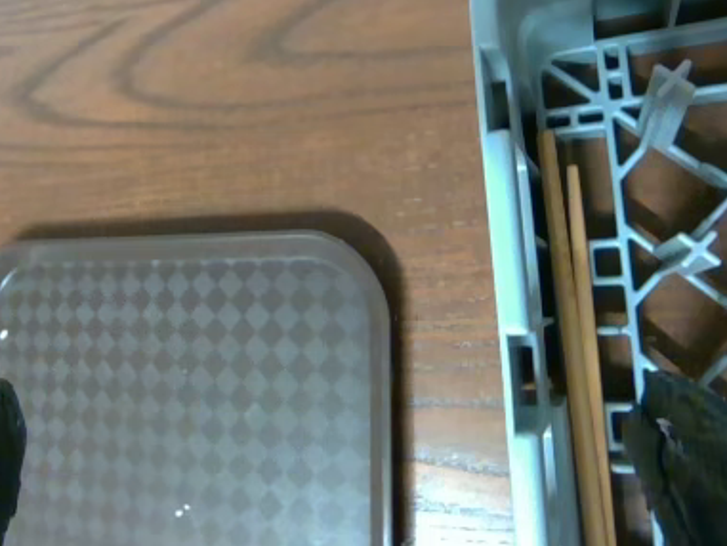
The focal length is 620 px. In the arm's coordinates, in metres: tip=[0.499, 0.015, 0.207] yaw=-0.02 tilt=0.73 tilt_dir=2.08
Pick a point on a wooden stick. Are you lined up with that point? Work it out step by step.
Wooden stick: pixel (582, 281)
Where the gripper would land if it went straight down: (507, 356)
Offset right in the picture ≈ 0.035 m
Offset up in the picture ≈ 0.033 m
Picture right, in the arm's axes = (cos(yaw), sin(yaw)) = (cos(-0.02), sin(-0.02)) = (1.000, -0.020)
Picture up, in the arm's axes = (-sin(yaw), cos(yaw)) = (0.020, 1.000)
Move = offset right * picture right + offset up * picture up = 0.035 * (1.000, -0.020) + 0.033 * (0.020, 1.000) = (0.036, 0.032) m
Goal = tip + move = (0.499, 0.015) + (0.036, 0.032) = (0.535, 0.047) m
Length of the move = sqrt(0.036^2 + 0.032^2) = 0.048 m
Lined up (within 0.02 m)? 0.048 >= 0.02, so no
